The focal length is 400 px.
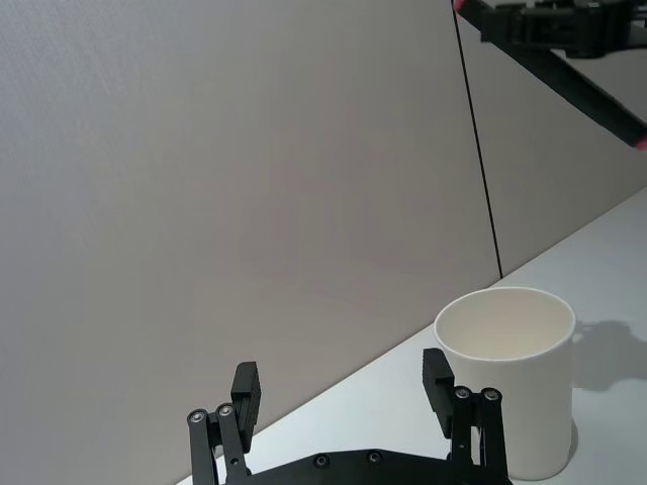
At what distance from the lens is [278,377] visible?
404 mm

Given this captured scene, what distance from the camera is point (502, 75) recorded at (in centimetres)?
49.0

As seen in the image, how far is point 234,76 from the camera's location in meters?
0.342

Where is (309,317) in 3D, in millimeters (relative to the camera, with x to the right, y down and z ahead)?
(-16, 84, 411)

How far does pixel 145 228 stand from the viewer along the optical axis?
1.072ft

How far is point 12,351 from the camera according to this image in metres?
0.295

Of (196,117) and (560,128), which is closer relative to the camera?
(196,117)

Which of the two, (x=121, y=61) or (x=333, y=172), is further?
(x=333, y=172)

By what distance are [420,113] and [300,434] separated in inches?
14.03

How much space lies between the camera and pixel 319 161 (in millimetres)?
391

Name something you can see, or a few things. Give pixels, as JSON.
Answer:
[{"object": "pen holder", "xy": [507, 388]}]

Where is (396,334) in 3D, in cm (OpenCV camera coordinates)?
(8.4, 11.6, 46.9)

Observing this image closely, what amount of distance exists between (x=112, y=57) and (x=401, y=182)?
29.3cm

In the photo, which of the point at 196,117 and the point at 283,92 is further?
the point at 283,92

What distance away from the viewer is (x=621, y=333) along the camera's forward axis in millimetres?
383

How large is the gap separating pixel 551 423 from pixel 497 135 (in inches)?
14.01

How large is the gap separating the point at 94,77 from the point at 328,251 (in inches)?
9.81

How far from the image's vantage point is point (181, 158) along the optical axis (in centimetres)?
33.2
